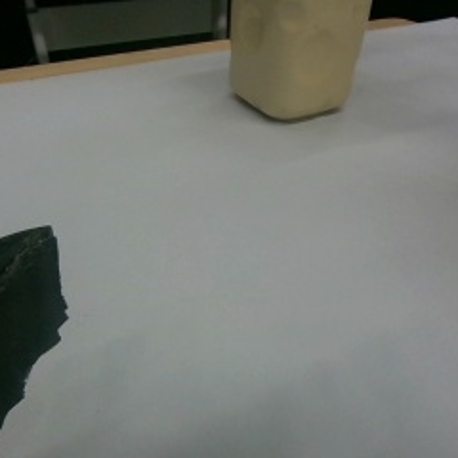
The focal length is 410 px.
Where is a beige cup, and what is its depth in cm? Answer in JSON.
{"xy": [296, 37], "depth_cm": 27.7}
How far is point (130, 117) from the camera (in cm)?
32.4
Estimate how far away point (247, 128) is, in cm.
31.6
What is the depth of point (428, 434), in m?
0.145
